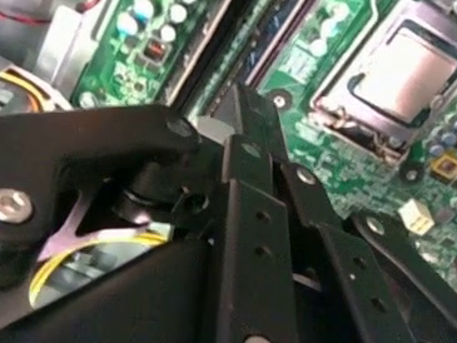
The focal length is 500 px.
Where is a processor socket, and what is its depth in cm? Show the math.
Pixel: (392, 84)
Edges: (343, 137), (453, 15)
Size in pixels = sqrt((453 - 343)^2 + (137 - 15)^2) = 164 px
Actual size ≈ 6.6 cm
Distance = focal length * actual size / size in pixels = 500 * 6.6 / 164 = 20.1 cm
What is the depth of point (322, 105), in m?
0.22
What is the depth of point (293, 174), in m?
0.13
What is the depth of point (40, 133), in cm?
9.3
